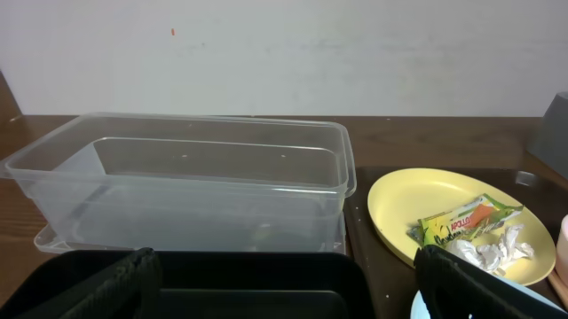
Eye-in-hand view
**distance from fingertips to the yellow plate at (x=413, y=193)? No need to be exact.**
Roughly 331 mm.

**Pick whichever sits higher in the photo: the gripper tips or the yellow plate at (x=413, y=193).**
The yellow plate at (x=413, y=193).

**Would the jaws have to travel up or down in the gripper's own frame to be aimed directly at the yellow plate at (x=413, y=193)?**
Down.

